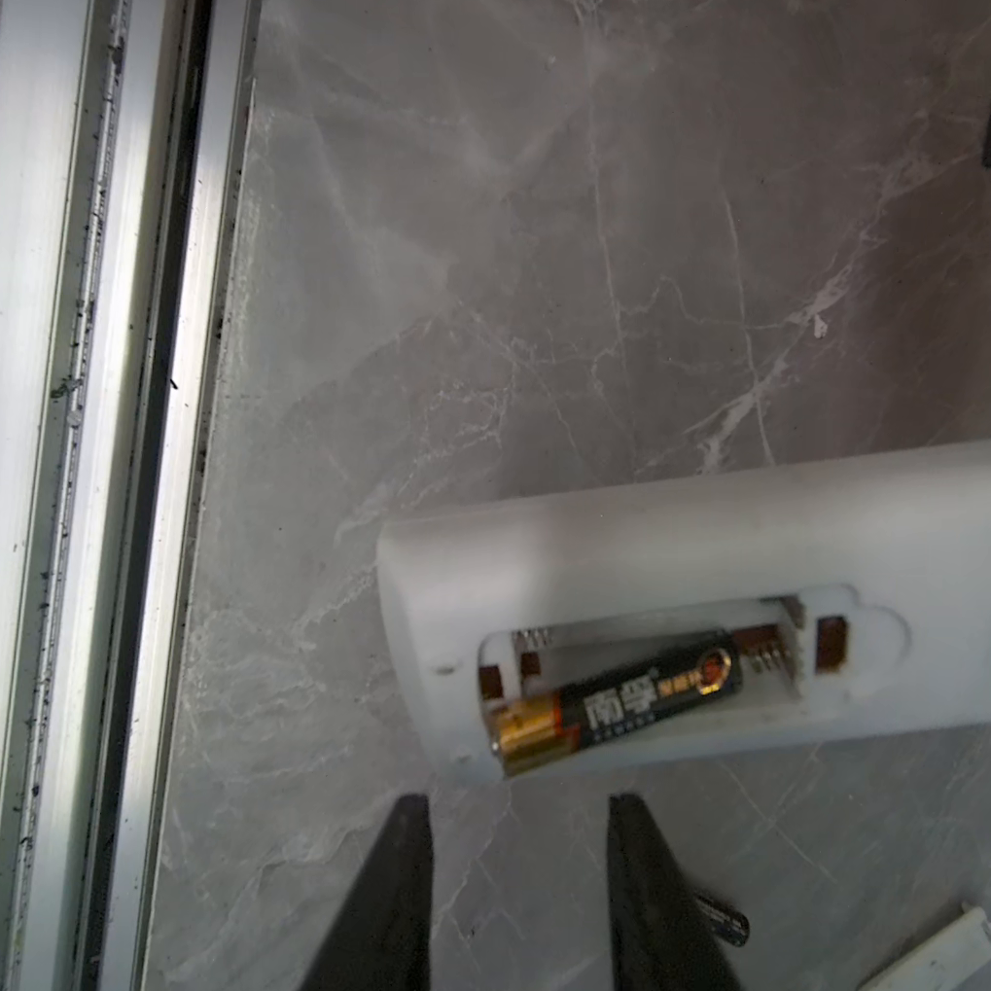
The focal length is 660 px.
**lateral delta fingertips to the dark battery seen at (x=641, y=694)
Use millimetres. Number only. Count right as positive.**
+19

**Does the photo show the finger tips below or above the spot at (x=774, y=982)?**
above

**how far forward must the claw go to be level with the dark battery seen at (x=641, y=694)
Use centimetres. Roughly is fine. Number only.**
2

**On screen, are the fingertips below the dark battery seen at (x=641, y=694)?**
yes

